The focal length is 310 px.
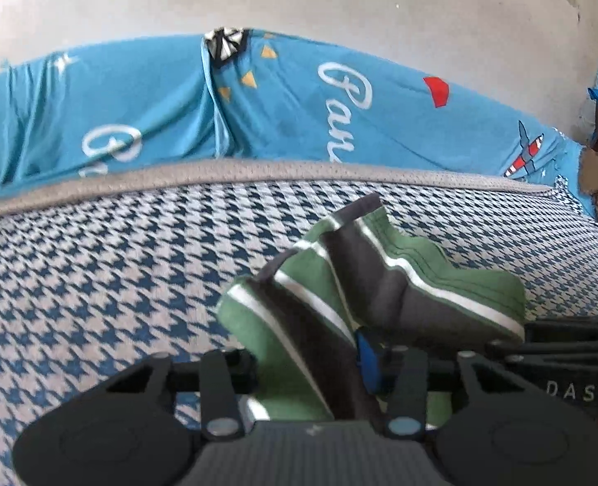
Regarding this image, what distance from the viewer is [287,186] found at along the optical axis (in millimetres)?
341

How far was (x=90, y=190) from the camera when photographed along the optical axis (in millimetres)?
274

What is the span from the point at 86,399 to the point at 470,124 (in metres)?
0.588

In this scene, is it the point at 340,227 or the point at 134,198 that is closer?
the point at 340,227

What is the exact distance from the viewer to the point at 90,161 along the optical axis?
0.946ft

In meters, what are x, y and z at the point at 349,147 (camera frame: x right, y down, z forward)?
(0.065, -0.127, 0.394)

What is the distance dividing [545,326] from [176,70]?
408mm

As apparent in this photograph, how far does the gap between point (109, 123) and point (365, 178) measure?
32.2cm

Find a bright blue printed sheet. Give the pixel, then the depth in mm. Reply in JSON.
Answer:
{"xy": [286, 102], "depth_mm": 346}

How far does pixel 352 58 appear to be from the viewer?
1.186ft

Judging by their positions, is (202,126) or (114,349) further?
(202,126)

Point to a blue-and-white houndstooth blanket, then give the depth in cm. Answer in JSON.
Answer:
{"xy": [99, 267], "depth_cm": 20.5}

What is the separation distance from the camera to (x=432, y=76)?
1.369ft

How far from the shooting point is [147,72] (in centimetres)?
28.2

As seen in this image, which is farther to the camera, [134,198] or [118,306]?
[134,198]

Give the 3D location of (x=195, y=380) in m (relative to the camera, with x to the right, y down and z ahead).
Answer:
(-0.033, 0.042, 0.085)

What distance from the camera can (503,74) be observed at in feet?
1.736

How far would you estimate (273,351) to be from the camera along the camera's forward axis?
109mm

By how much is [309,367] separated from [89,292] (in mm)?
173
